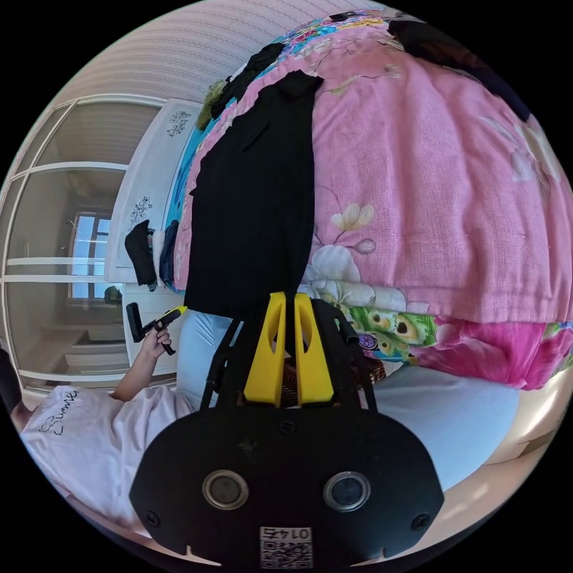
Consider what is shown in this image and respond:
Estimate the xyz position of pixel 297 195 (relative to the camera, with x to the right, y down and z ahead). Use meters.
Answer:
(0.012, -0.099, 0.169)

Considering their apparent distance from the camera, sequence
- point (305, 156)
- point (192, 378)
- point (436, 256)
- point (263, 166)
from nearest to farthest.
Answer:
point (436, 256), point (305, 156), point (263, 166), point (192, 378)

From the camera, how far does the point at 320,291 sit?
17.2 centimetres

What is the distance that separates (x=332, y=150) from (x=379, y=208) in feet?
0.295

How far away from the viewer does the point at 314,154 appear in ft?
0.523

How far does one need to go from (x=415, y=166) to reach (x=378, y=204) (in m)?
0.047

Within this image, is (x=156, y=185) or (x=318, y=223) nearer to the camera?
(x=318, y=223)

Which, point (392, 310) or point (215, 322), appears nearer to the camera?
point (392, 310)

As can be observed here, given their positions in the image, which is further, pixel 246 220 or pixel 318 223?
pixel 246 220

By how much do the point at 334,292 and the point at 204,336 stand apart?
425mm

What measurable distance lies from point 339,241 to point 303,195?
0.065 metres

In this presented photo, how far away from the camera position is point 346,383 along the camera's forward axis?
5.9 centimetres

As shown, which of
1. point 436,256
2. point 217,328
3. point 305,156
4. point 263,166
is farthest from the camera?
point 217,328

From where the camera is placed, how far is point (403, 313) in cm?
12.1

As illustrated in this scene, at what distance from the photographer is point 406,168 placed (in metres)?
0.093

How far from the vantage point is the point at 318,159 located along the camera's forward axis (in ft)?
0.510

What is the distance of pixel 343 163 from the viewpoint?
0.134 m

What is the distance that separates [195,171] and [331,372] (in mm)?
858

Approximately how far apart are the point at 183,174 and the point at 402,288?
1369 millimetres

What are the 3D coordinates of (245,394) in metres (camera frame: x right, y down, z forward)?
(-0.016, 0.042, 0.057)

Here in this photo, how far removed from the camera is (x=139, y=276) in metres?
0.622

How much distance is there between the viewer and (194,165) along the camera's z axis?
0.647m

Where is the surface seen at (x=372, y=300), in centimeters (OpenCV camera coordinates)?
(7.5, 1.2, 13.6)
